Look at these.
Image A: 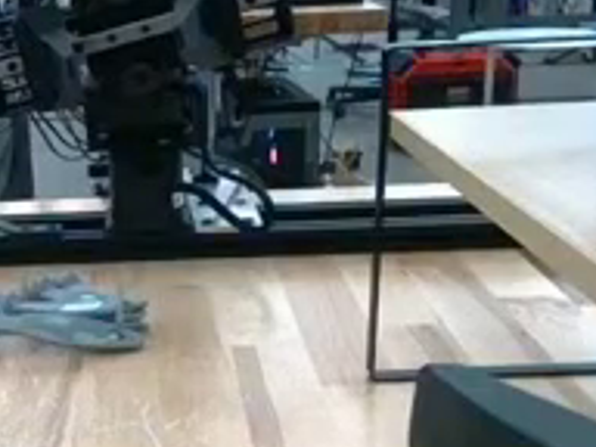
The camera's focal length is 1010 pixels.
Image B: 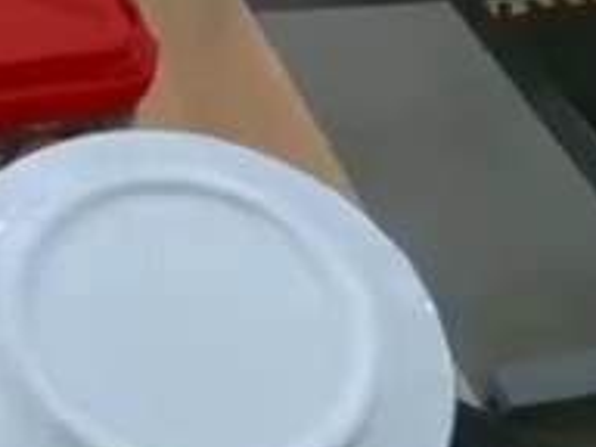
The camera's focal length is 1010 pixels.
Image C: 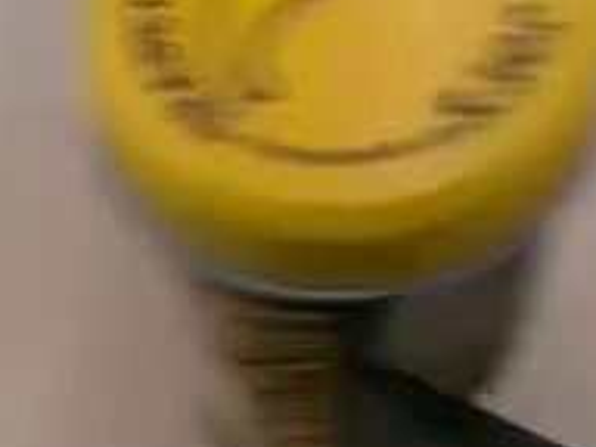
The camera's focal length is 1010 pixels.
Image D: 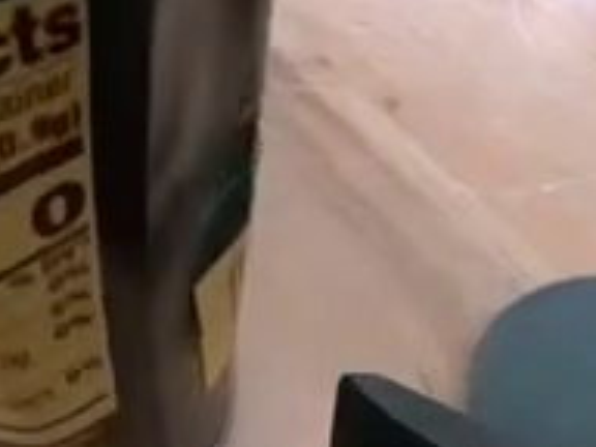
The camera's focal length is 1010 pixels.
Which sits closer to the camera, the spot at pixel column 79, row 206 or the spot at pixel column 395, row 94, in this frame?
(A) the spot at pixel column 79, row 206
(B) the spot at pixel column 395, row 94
(A)
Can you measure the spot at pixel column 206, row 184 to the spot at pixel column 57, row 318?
0.7 inches.
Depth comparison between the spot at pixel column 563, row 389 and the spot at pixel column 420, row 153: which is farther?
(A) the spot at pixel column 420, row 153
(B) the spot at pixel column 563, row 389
(A)
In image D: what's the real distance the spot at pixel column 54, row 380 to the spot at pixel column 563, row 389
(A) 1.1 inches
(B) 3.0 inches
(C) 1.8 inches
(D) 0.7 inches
(B)
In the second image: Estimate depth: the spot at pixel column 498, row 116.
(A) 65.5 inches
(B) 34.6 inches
(A)
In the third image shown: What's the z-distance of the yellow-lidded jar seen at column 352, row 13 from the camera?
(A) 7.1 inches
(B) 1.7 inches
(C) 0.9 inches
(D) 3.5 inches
(D)
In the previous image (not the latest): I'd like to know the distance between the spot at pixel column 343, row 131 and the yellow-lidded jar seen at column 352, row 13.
0.4 inches.
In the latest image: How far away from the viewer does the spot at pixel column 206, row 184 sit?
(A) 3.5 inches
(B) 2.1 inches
(A)
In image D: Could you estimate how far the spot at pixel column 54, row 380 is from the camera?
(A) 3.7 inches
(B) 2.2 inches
(A)
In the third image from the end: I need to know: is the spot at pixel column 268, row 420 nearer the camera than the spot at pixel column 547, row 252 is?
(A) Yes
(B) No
(A)
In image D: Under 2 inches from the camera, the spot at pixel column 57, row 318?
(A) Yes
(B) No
(B)
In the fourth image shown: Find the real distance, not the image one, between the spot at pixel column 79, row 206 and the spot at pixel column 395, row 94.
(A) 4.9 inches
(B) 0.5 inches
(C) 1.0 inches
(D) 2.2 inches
(A)
